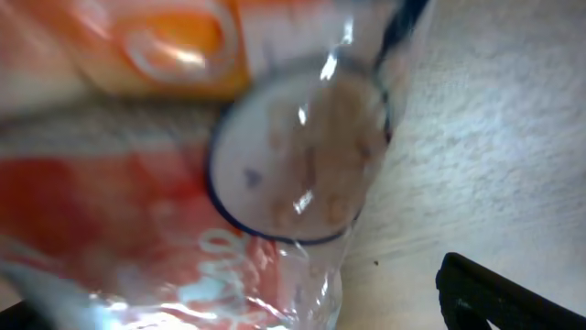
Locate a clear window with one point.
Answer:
[293, 165]

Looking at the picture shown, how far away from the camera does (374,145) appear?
0.112 m

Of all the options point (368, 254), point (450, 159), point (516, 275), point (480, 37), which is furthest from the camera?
point (516, 275)

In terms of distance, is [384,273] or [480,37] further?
[384,273]

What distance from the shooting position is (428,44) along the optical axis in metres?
0.092

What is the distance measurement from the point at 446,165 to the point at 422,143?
19 millimetres

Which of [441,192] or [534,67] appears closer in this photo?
[534,67]

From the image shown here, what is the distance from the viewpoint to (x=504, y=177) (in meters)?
0.134

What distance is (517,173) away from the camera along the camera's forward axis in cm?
13.4

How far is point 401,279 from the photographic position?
0.570 ft

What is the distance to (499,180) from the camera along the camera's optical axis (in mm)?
135

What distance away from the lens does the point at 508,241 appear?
0.548ft

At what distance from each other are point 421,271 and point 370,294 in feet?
0.109

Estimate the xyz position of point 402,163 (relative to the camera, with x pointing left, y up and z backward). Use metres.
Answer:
(-0.044, 0.001, -0.120)

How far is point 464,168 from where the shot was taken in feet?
0.417

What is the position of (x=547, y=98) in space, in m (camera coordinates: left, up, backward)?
(-0.096, 0.025, -0.111)

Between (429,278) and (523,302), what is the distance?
0.120m

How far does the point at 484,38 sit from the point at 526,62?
21mm
